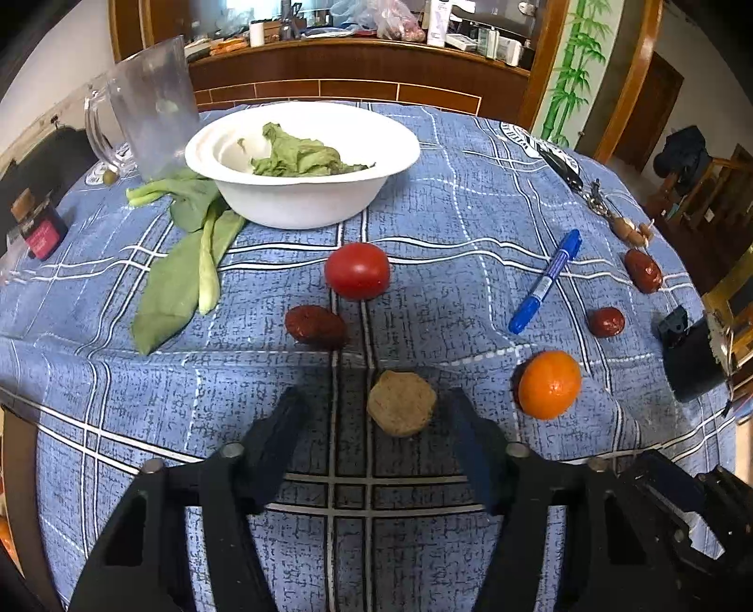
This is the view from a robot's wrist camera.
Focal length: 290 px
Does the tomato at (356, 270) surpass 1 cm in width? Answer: yes
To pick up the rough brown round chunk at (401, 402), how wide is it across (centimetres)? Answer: approximately 2.6 cm
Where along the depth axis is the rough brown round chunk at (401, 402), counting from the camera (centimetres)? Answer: approximately 11.1 cm
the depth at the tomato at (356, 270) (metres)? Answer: approximately 0.136 m
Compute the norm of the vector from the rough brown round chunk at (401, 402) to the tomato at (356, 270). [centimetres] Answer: approximately 6.4 cm
